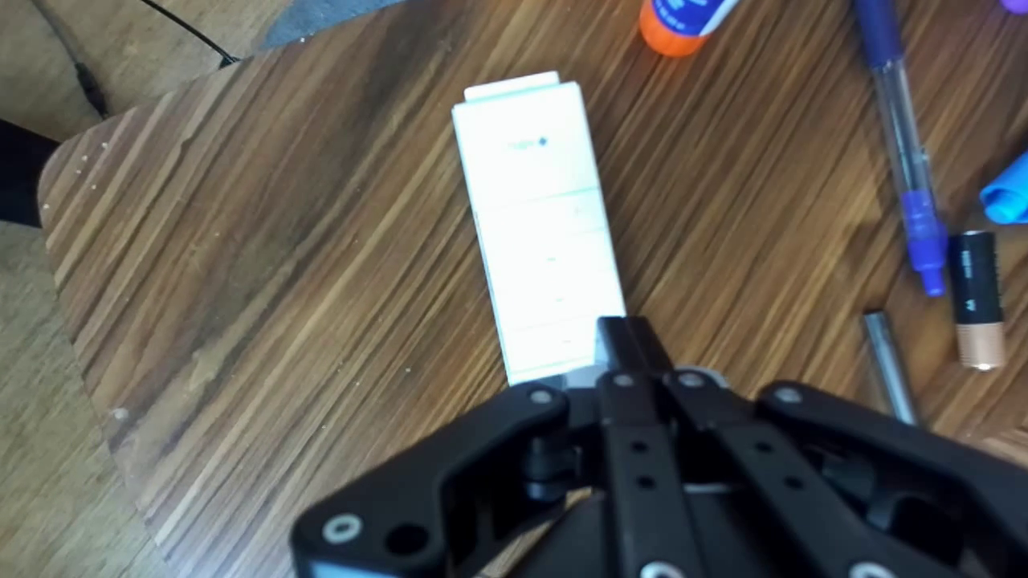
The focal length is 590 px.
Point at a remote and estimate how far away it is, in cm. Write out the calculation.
Position in the image: (533, 217)
Opposite edges: (478, 238), (605, 211)
Size in pixels = sqrt((605 - 478)**2 + (238 - 211)**2) = 130 px
Actual size ~ 4.4 cm
Depth = focal length * actual size / size in pixels = 590 * 4.4 / 130 = 20.0 cm
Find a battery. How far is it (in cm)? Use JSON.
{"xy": [976, 298], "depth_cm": 20.8}
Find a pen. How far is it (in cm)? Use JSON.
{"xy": [899, 136], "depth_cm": 21.3}
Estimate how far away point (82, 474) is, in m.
1.133
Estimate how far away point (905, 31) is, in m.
0.221
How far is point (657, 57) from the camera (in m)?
0.217
